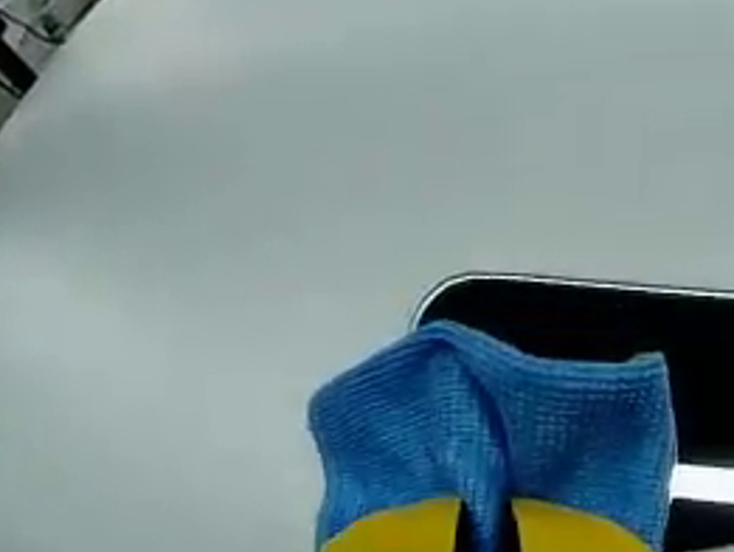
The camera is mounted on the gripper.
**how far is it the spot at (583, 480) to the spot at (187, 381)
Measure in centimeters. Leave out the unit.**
15.4

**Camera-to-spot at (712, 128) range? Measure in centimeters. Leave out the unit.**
15.9

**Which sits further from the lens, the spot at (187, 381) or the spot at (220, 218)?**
spot at (220, 218)

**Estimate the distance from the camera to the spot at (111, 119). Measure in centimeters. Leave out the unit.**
38.3

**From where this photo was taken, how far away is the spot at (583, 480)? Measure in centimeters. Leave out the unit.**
10.5

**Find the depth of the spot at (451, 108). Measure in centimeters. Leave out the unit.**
21.9

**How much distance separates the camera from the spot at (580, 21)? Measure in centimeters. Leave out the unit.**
21.2

